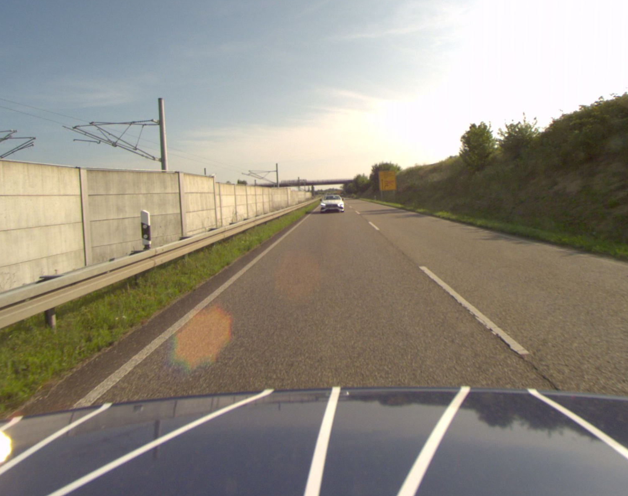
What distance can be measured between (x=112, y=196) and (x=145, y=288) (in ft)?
35.6

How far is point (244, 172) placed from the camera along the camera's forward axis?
6570cm

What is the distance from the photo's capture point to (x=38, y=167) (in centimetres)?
1296

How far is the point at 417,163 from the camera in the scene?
7210 centimetres

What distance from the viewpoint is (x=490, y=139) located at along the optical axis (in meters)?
30.1

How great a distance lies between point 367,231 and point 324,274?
324 inches

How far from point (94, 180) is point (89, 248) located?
262 cm

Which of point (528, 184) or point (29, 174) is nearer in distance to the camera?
point (29, 174)

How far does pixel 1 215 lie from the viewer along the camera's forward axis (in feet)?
37.2

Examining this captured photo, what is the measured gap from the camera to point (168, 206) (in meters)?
18.5

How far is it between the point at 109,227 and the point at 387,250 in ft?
37.5

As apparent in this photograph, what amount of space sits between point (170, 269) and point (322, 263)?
10.8 feet

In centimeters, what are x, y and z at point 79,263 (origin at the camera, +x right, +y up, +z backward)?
(-849, -48, -1469)

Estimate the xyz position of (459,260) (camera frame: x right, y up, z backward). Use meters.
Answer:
(3.47, -0.27, -8.95)

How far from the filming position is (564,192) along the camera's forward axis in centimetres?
1624

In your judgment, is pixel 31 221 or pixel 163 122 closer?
pixel 31 221

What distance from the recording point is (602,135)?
1605 centimetres

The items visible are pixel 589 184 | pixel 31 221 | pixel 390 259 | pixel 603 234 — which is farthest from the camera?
pixel 589 184

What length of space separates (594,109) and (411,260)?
18.0 m

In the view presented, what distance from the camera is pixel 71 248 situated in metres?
14.2

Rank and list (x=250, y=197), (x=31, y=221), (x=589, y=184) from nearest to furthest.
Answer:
(x=31, y=221)
(x=589, y=184)
(x=250, y=197)

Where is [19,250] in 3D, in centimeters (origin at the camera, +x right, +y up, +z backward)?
(-870, 3, -1203)

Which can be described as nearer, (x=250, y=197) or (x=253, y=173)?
(x=250, y=197)
